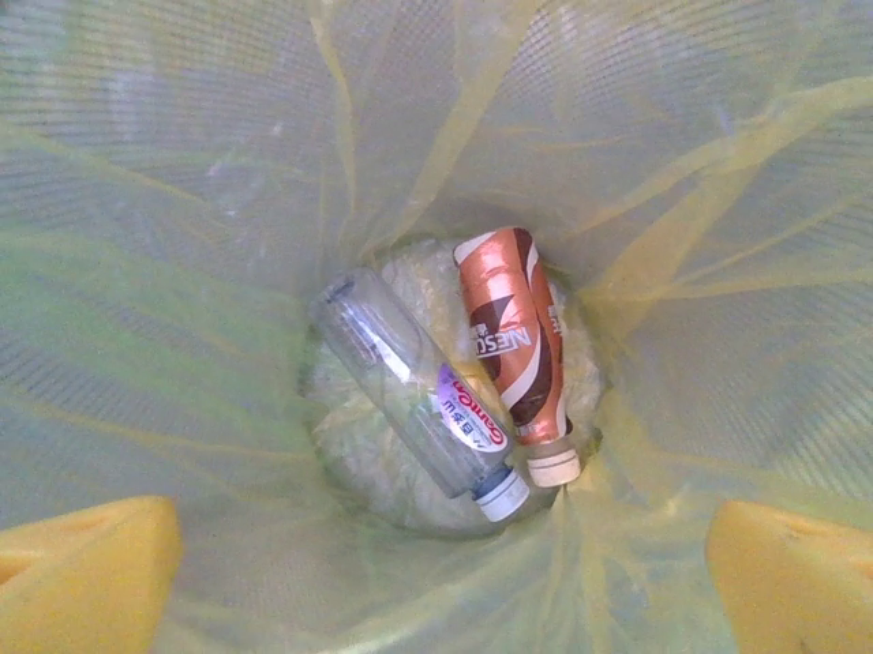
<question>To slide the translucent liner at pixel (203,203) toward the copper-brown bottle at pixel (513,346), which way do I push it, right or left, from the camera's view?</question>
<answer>right</answer>
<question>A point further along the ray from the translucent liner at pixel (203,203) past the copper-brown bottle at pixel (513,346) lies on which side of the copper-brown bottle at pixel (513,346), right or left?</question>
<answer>right</answer>
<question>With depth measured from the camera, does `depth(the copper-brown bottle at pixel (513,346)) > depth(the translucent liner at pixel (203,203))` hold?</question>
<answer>yes</answer>
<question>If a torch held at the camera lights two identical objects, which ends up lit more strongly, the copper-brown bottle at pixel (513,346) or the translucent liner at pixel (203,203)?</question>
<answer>the translucent liner</answer>
